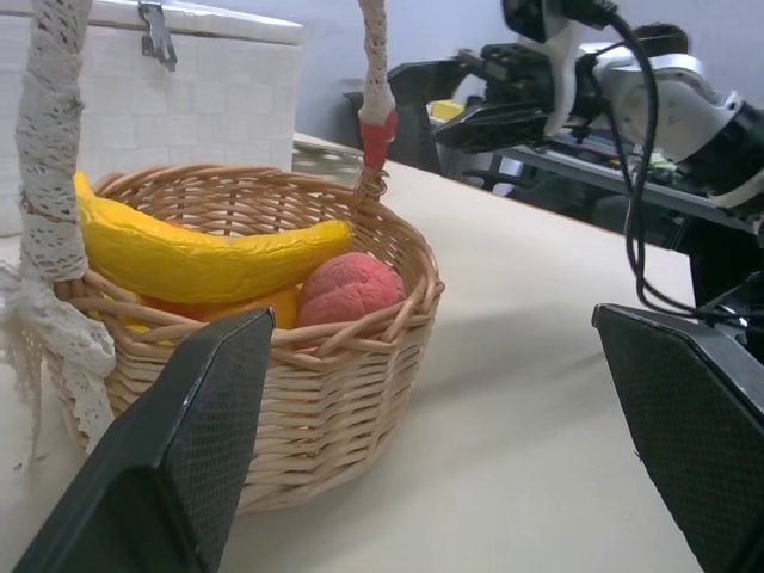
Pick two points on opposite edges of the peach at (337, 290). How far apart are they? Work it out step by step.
Real span ≈ 5.2 cm
Edges: (298, 304), (396, 271)
Apparent span = √((396 - 298)² + (304 - 271)²) = 103 px
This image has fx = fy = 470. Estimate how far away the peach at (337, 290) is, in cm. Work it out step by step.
Distance from the camera = focal length · real span / apparent span = 470 · 5.2 / 103 = 23.7 cm
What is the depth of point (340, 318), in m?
0.221
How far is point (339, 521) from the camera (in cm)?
21.3
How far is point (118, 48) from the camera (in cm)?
37.7
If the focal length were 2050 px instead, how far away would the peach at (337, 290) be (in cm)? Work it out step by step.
Distance from the camera = focal length · real span / apparent span = 2050 · 5.2 / 103 = 103.5 cm
